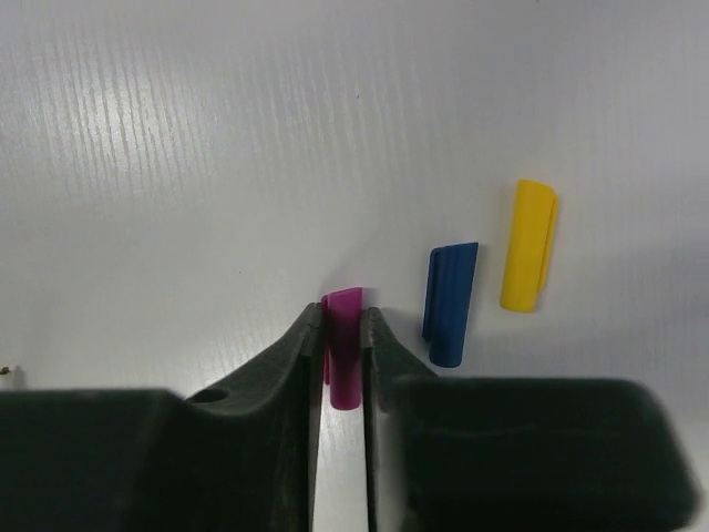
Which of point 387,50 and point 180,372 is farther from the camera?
point 180,372

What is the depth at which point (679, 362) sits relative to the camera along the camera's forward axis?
0.148 meters

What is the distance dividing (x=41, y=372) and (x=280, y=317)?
0.095 meters

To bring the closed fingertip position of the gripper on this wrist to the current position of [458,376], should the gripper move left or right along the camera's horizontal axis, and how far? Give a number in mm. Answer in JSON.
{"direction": "right", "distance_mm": 38}

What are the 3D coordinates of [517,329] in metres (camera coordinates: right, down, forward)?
(0.053, 0.023, 0.149)

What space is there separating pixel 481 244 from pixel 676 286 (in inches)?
2.63

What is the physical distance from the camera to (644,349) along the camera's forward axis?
148mm

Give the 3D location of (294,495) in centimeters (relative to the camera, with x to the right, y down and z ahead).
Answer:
(-1.2, 4.2, 7.8)

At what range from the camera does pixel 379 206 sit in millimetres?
146

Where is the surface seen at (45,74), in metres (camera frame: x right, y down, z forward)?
(-0.107, -0.064, 0.146)

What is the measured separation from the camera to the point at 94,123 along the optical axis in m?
0.147

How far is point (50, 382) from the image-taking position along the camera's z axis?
16.2cm

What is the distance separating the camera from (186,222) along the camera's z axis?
15.0 cm

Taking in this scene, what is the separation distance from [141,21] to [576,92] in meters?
0.143

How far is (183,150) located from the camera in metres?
0.147

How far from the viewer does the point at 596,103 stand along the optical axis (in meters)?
0.137

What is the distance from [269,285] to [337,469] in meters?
0.073

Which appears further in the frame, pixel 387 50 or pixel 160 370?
pixel 160 370

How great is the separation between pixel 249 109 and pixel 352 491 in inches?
5.58

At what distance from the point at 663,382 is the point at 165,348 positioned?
0.176 metres

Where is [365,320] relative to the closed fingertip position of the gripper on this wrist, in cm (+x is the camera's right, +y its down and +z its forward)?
(0.4, 0.0, -2.2)

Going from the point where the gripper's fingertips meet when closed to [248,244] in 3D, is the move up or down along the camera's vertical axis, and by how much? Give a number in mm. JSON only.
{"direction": "up", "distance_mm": 23}

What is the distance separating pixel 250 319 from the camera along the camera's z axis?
0.154 m

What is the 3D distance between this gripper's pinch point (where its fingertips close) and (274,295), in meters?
0.029
